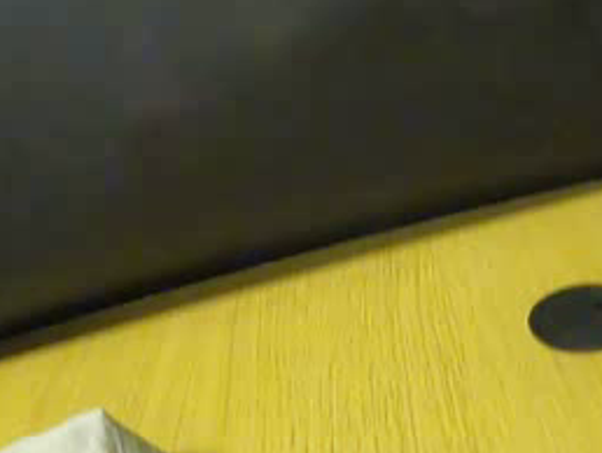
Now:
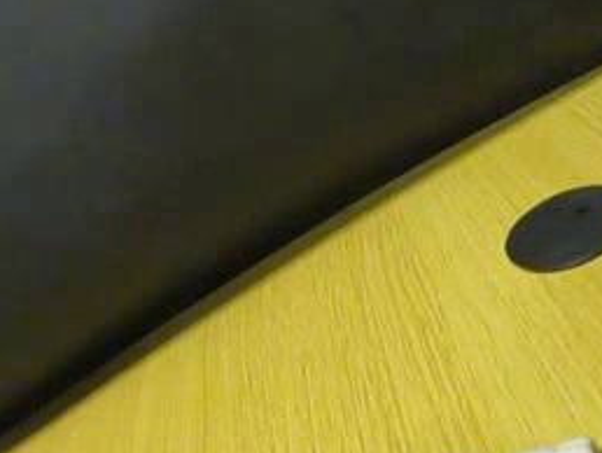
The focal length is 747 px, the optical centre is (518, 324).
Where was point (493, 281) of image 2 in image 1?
[511, 344]
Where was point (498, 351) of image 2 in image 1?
[507, 406]
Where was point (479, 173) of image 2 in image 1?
[514, 241]
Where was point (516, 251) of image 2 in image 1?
[537, 324]
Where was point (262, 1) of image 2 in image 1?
[388, 42]
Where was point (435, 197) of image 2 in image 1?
[471, 250]
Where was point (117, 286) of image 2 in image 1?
[161, 248]
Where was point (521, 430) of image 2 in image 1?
out of view
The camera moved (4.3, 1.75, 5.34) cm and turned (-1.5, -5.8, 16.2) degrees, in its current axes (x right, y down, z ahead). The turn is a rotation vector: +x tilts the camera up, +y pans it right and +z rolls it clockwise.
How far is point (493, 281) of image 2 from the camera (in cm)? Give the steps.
Match in image 1: (511, 344)
Lens distortion: too large to triangulate
Estimated depth ≈ 29.0 cm
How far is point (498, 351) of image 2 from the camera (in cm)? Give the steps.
Match in image 1: (507, 406)
Lens distortion: too large to triangulate
Estimated depth ≈ 25.8 cm
